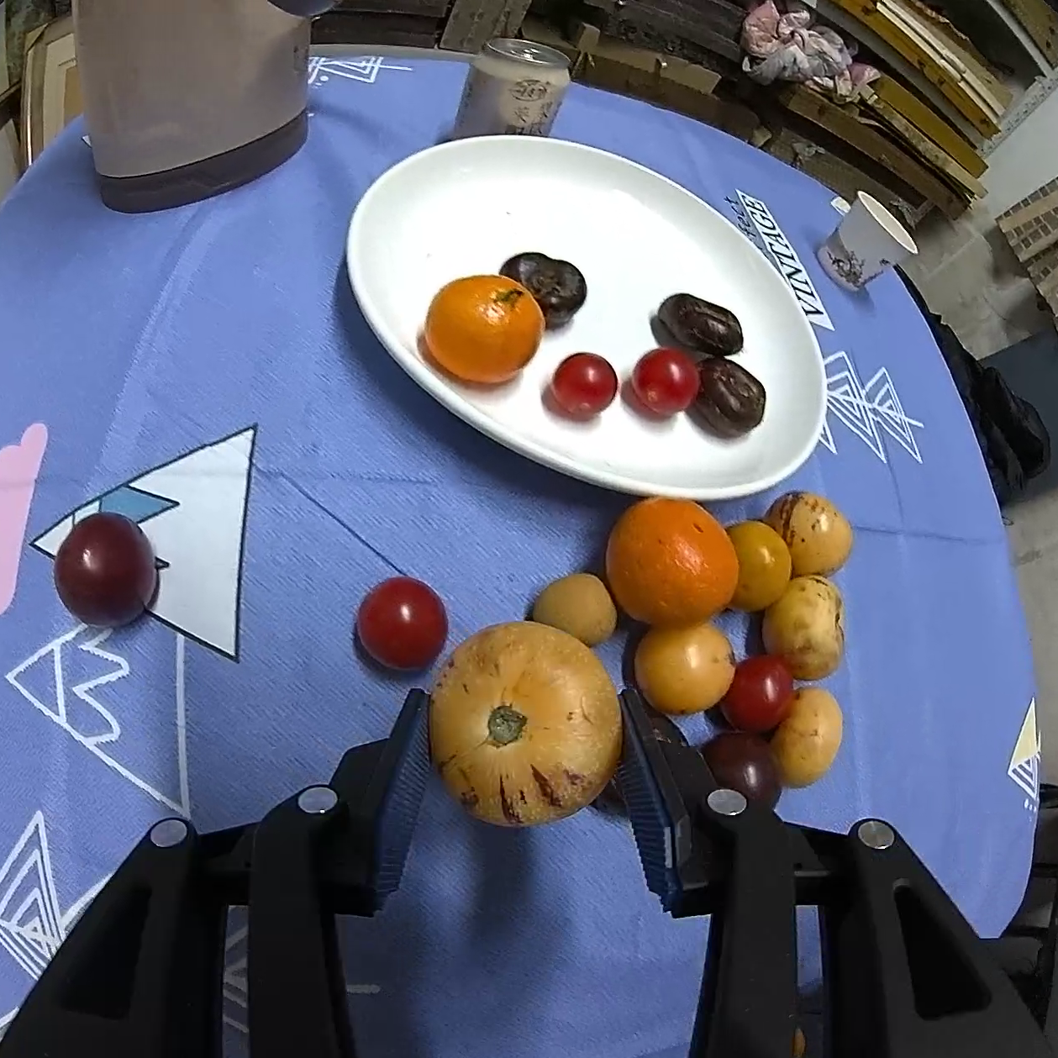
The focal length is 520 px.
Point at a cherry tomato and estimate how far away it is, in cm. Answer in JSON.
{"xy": [402, 623], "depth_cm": 15.8}
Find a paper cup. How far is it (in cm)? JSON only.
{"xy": [867, 240], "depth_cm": 30.5}
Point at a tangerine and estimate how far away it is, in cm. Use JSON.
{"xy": [485, 330], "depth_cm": 17.5}
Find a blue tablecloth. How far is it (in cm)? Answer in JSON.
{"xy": [271, 379], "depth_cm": 19.1}
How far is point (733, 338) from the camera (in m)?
0.227
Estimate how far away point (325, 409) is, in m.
0.194
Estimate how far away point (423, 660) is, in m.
0.163
